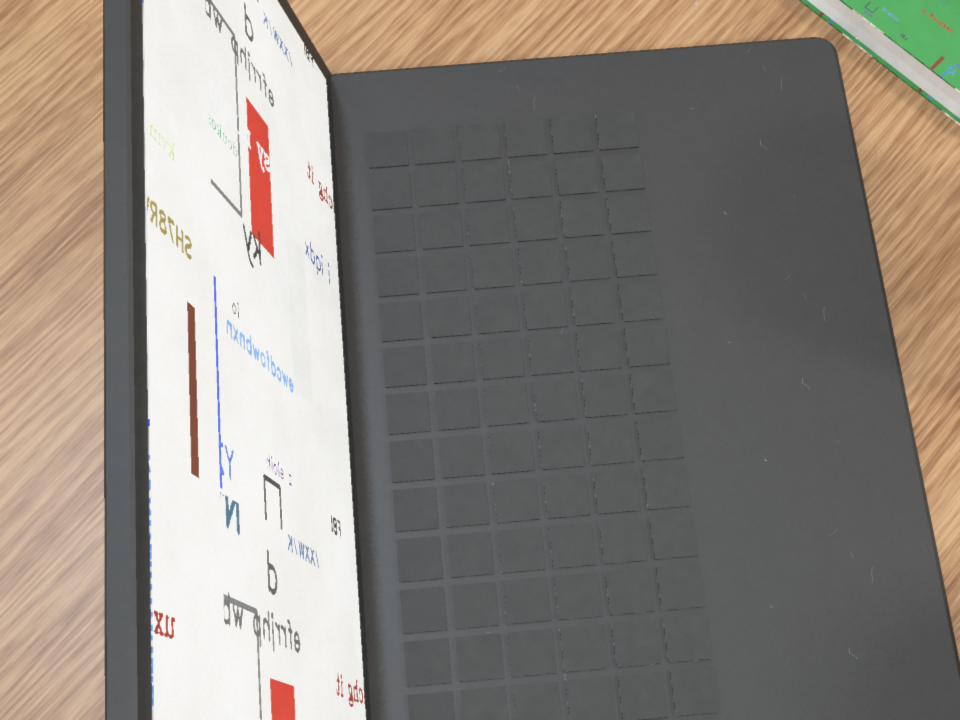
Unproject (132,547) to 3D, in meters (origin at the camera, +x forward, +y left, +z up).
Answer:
(0.343, 0.082, -0.044)

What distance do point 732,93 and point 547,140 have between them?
8.1 cm

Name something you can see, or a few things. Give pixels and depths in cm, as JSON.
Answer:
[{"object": "laptop", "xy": [500, 388], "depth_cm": 56.0}]

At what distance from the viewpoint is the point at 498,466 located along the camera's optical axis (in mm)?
549

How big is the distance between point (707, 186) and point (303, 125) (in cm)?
16.6

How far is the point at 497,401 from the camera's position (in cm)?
55.8

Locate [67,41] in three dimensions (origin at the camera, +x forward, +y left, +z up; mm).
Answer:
(626, 178, 138)

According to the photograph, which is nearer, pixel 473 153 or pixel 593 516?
pixel 593 516

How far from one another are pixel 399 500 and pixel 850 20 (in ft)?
0.93

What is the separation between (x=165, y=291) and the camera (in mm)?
385

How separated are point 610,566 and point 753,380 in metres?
0.09

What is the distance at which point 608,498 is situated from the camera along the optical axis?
1.788ft

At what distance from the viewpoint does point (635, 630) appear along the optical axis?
52.8 centimetres

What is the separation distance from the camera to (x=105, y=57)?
1.276 ft

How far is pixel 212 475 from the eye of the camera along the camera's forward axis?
15.69 inches

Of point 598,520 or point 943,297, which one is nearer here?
point 598,520

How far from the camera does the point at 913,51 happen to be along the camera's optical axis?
604 mm
